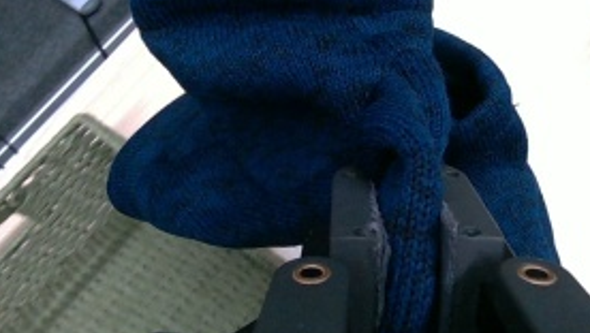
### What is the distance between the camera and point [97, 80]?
53 cm

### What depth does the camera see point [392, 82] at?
10 cm

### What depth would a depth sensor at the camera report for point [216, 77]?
11 cm

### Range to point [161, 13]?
11 cm

